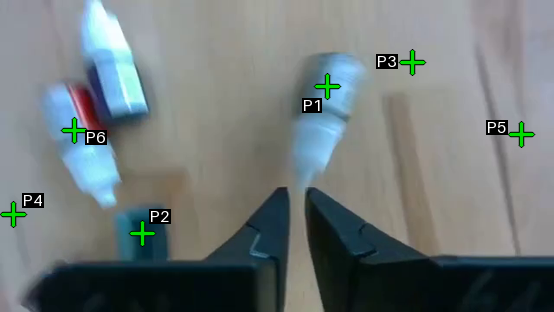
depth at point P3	11.8 centimetres
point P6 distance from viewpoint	10.3 centimetres
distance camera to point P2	10.8 centimetres
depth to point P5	11.8 centimetres
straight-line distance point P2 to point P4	6.5 centimetres
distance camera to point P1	11.3 centimetres
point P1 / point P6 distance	9.7 centimetres
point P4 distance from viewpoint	12.2 centimetres
